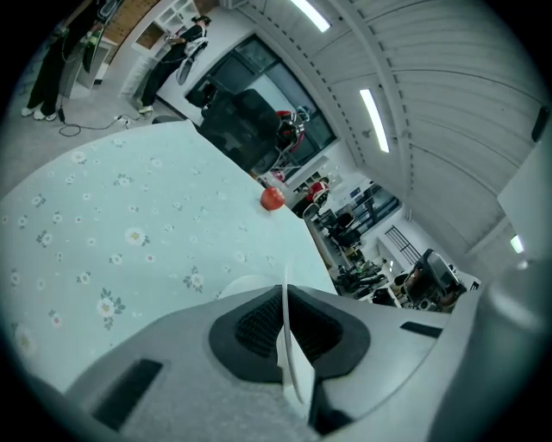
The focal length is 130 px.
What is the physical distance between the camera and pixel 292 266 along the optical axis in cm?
33.4

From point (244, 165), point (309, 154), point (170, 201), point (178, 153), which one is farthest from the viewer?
point (309, 154)

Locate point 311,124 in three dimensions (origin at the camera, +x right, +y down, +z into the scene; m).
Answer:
(0.854, -2.682, 3.095)

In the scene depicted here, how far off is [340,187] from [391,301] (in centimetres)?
375.2

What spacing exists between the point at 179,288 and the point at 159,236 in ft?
0.218

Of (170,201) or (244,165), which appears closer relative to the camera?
(170,201)

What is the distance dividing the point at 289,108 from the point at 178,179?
3791mm

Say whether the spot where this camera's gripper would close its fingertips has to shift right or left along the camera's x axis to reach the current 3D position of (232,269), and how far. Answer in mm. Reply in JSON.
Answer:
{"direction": "left", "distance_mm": 82}

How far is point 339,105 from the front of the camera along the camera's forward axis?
2483 mm

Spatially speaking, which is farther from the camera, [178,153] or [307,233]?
[307,233]

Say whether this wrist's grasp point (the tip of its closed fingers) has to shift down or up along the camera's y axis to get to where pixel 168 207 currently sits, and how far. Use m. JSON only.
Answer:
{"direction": "up", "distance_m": 0.073}

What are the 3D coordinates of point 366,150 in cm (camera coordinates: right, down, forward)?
(245.5, -201.9, 307.0)

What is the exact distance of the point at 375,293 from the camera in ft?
5.429

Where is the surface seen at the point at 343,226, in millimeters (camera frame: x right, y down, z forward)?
(2651, 230, 5209)

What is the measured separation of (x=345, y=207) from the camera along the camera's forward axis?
514.6 centimetres

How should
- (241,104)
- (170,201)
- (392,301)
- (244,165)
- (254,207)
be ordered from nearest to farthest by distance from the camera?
(170,201), (254,207), (241,104), (244,165), (392,301)

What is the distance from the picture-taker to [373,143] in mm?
2583

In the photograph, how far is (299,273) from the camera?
0.337 meters

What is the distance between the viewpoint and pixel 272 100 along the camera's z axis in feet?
8.254

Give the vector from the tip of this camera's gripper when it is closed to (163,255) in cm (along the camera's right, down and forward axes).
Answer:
(-13.9, -1.4, 0.4)

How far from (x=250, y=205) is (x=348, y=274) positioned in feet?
8.413

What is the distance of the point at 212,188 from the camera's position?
0.264 meters

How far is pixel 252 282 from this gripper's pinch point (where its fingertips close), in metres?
0.114

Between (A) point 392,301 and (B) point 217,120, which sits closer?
(B) point 217,120

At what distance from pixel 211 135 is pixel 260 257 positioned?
2.664ft

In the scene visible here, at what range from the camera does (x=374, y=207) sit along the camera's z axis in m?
5.834

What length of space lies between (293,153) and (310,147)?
53.4 cm
